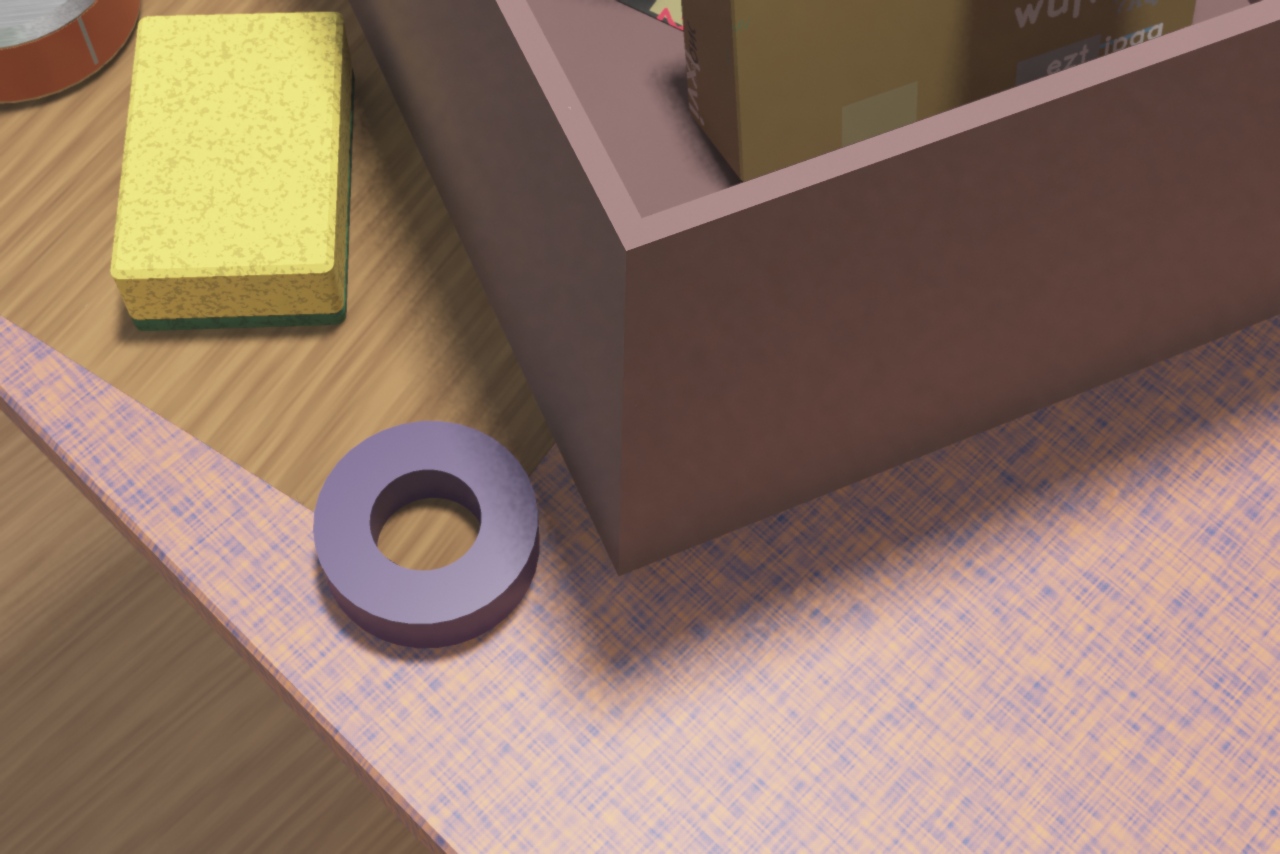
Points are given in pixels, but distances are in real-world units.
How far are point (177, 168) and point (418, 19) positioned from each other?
0.320 ft

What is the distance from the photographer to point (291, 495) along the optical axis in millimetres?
515

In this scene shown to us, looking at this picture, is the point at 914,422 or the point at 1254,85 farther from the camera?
the point at 914,422

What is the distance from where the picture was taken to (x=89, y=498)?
538mm

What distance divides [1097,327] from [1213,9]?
0.18m

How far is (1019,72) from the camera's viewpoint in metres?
0.57

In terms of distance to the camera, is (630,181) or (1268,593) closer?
(1268,593)

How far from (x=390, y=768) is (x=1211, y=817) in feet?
0.75

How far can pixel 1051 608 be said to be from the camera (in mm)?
503

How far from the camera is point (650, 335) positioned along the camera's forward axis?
15.34 inches

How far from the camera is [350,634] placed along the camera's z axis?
1.624 ft

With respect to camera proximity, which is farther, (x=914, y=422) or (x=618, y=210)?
(x=914, y=422)

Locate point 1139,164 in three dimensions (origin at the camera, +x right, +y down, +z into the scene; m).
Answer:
(0.122, -0.064, 0.420)

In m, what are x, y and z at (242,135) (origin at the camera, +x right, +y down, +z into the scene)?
(-0.124, -0.091, 0.537)

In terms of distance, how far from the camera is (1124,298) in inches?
19.20

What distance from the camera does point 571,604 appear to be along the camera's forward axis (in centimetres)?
50.1

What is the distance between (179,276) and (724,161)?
0.18 m

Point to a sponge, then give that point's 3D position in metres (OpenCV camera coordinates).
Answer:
[237, 173], at (-0.124, -0.078, 0.530)
